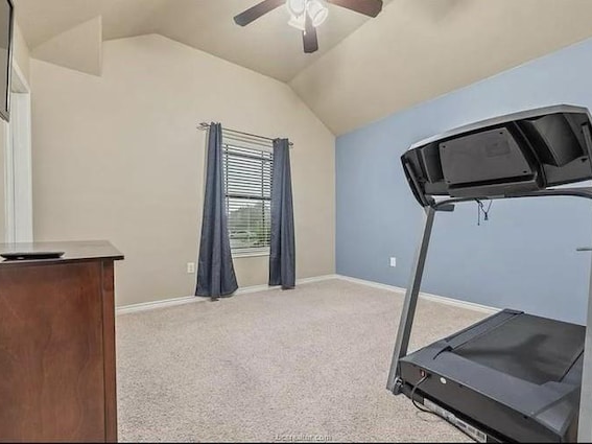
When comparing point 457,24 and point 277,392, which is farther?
point 457,24

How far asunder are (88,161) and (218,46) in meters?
1.83

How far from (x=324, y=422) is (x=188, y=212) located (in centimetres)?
284

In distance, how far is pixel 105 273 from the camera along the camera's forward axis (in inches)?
42.2

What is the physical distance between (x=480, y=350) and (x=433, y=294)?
189cm

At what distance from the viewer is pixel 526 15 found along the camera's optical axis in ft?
7.91

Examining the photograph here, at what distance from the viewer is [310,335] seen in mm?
2392

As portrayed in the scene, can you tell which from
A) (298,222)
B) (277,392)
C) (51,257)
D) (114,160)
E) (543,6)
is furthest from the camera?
(298,222)

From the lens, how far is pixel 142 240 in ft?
10.4

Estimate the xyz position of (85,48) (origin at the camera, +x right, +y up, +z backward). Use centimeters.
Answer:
(-178, 146, -266)

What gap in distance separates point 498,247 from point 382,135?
6.48ft

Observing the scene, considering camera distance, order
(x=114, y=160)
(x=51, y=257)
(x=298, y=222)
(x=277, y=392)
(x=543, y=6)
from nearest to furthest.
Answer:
(x=51, y=257) → (x=277, y=392) → (x=543, y=6) → (x=114, y=160) → (x=298, y=222)

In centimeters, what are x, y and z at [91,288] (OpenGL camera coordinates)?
(-66, -22, -101)

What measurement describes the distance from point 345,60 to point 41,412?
12.8 ft

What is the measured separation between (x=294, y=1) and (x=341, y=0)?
13.3 inches

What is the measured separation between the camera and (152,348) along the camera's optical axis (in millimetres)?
2173

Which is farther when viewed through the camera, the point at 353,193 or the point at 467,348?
the point at 353,193

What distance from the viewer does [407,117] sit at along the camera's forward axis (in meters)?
3.74

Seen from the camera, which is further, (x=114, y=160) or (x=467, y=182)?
(x=114, y=160)

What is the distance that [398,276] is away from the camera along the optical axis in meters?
3.84

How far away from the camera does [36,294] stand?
0.94m

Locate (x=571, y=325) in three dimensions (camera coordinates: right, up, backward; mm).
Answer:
(1880, -705, -2055)

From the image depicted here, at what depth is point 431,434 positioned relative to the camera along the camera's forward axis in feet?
2.18
